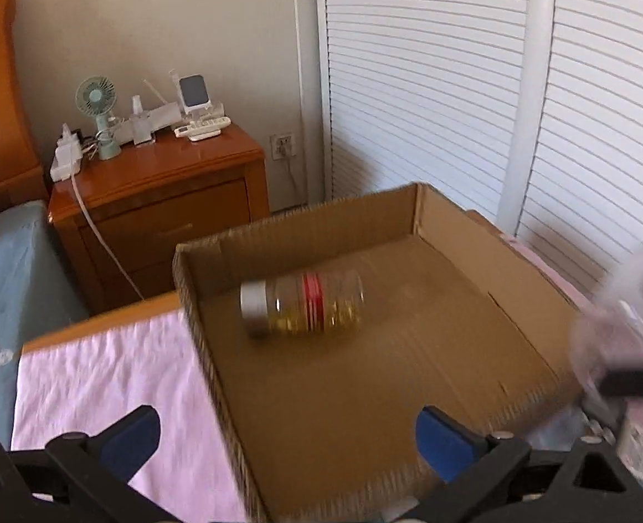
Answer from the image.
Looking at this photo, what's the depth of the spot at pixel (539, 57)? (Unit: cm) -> Roughly 50.6 centimeters from the viewpoint.
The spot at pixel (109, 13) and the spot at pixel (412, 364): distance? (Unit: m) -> approx 1.107 meters
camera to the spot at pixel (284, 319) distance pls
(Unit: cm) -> Looks like 29.5 centimeters.
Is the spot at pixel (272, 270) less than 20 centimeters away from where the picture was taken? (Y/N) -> N
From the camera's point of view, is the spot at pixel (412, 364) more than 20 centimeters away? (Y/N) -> Y
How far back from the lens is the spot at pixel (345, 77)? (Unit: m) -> Roughly 1.106 meters.
